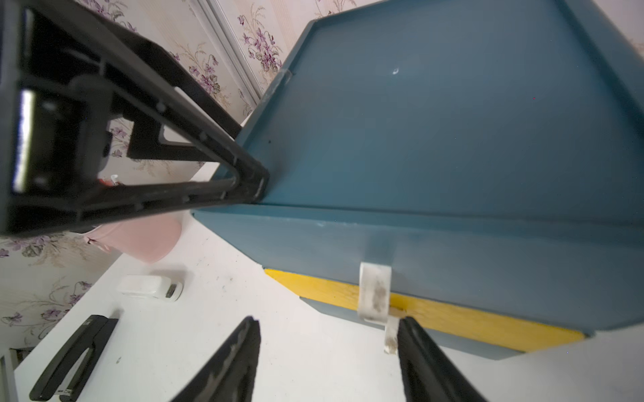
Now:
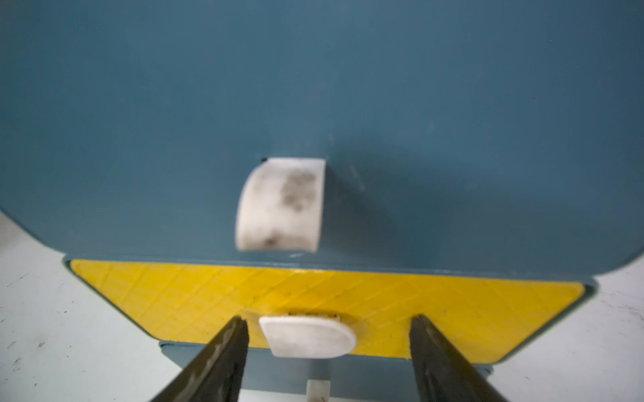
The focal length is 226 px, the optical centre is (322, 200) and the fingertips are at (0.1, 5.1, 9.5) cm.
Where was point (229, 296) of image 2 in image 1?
[338, 290]
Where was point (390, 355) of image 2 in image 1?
[437, 329]
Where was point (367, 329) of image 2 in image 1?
[421, 316]
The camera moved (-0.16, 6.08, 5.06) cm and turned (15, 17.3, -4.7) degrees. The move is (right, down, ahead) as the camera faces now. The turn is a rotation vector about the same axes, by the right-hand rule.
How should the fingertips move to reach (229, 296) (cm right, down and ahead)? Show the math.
Match in image 1: (338, 290)
Lens distortion: small, but non-square pixels can throw off triangulation
Depth by eye: about 9.1 cm
Right of the camera: about -3.8 cm
Down from the camera: about 3.6 cm
Offset = (right, down, depth) - fingertips = (-3.8, 3.6, 9.1) - (0.1, 5.1, 9.5) = (-3.9, -1.5, -0.4) cm
Would the fingertips close on that exact spot? maybe
